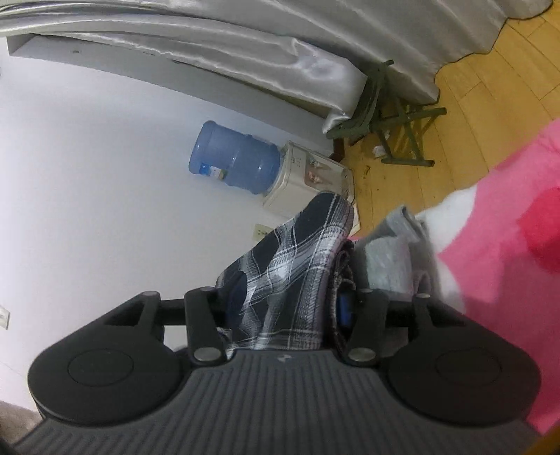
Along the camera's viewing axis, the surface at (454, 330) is 0.06 metres out.
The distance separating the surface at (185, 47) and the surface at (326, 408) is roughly 1.11 metres.
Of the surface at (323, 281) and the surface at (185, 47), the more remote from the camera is the surface at (185, 47).
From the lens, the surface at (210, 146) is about 1.08 metres away.
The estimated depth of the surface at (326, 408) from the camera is 0.04 metres.
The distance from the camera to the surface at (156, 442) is 0.03 metres.
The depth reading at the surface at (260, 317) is 0.10 metres.
